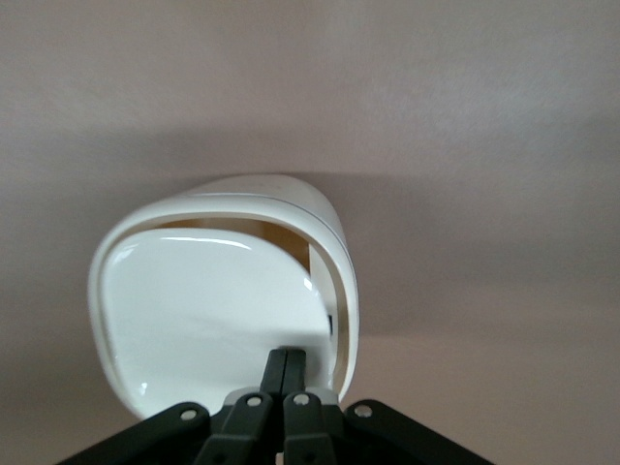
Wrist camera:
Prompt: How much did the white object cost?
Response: Can't tell from the photo

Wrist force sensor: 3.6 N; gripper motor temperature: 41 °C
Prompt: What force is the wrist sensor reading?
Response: 3.6 N

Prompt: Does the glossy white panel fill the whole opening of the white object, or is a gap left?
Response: A gap is left

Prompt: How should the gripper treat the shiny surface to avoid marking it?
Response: Touch it gently, without scraping

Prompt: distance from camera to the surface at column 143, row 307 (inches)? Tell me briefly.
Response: 6.8 inches.

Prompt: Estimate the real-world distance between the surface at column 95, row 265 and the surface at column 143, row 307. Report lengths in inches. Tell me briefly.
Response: Estimated: 1.2 inches.

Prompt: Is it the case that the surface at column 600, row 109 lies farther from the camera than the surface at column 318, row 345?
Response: Yes.

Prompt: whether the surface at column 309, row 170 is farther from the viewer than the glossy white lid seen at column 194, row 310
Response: Yes.

